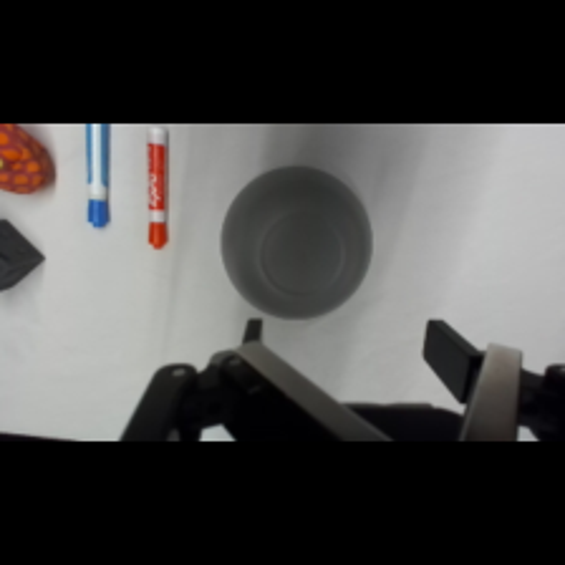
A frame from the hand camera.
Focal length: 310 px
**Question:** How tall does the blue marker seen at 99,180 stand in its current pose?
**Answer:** 0.7 in

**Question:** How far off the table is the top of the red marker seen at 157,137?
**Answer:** 0.6 in

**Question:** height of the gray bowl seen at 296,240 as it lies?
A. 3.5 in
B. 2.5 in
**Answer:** B

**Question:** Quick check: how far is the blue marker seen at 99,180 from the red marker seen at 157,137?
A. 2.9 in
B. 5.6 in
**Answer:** A

